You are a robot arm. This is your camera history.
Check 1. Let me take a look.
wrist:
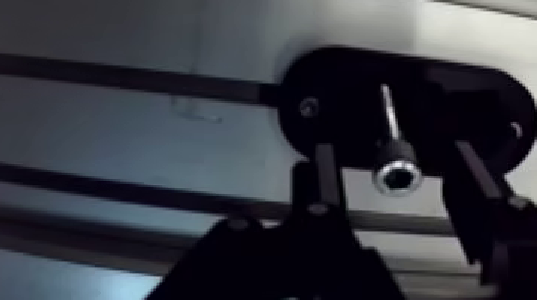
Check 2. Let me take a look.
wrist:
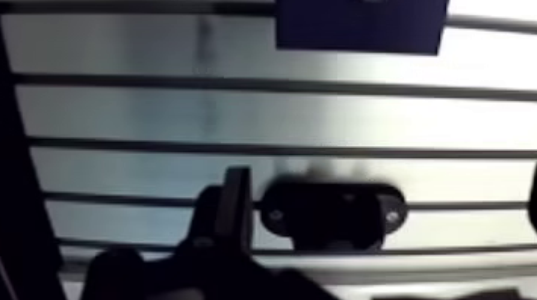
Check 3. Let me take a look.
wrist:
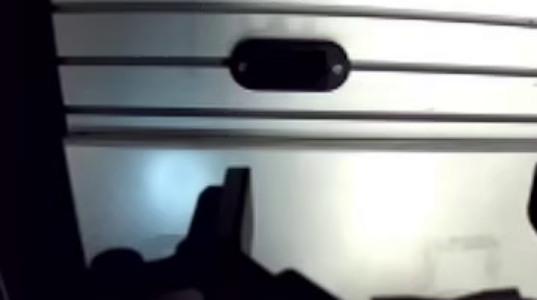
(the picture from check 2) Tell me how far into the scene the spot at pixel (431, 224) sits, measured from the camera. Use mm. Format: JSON {"result_mm": 425}
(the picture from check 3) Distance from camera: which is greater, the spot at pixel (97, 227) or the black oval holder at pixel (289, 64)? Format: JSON {"result": "spot at pixel (97, 227)"}
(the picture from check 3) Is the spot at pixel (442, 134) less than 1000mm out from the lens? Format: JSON {"result": true}
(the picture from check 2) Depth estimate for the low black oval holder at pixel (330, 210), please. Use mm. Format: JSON {"result_mm": 396}
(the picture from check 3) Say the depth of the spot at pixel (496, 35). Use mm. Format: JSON {"result_mm": 492}
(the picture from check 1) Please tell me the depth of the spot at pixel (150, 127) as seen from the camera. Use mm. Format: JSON {"result_mm": 229}
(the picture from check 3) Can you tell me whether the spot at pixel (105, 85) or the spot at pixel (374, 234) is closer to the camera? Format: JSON {"result": "spot at pixel (105, 85)"}
